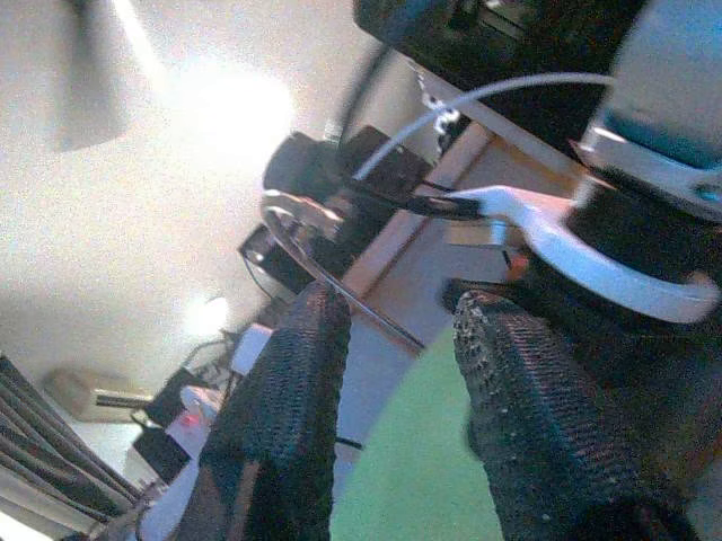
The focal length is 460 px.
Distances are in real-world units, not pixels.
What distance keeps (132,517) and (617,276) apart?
62.0 centimetres

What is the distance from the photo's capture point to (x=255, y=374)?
2.72 inches

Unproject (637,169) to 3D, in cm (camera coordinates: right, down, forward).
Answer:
(8.3, -3.1, 13.7)

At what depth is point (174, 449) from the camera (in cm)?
65.6

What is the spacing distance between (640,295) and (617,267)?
0.010 meters

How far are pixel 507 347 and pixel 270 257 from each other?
2.523 ft

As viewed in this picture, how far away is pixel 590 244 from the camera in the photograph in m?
0.144

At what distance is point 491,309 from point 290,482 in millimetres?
46

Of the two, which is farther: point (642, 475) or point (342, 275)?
point (342, 275)

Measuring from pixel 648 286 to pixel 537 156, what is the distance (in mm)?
635

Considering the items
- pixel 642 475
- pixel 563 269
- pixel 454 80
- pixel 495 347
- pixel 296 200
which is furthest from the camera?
pixel 454 80

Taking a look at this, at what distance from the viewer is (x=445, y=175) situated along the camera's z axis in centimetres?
80.2

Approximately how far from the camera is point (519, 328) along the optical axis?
0.076 meters

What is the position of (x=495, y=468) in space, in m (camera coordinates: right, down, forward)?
(0.020, 0.030, 0.071)

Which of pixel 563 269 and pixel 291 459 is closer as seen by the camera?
pixel 291 459

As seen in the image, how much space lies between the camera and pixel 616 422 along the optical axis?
60 millimetres

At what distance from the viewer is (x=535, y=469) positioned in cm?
6.2

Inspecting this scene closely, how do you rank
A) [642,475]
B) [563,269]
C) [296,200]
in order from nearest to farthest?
1. [642,475]
2. [563,269]
3. [296,200]

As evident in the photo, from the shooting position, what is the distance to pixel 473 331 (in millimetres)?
89

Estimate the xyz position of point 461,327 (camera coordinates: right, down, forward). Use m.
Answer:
(0.021, 0.011, 0.096)

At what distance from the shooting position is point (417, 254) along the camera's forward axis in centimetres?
75.1

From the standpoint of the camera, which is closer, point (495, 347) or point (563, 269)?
point (495, 347)

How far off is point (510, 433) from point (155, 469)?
2.314 ft
